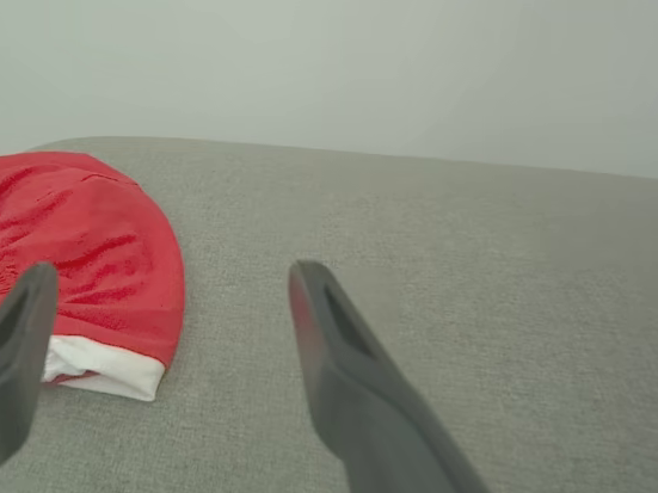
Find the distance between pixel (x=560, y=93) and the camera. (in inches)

Somewhere near 26.7 in.

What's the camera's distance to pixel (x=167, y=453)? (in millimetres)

222 mm or so.

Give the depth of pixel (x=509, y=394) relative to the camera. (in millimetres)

The depth is 274 mm.

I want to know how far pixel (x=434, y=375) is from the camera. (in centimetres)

That's 27.6 cm.

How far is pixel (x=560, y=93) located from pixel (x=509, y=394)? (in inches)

Roughly 19.1 in in a straight line.

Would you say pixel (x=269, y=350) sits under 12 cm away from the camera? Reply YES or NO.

NO

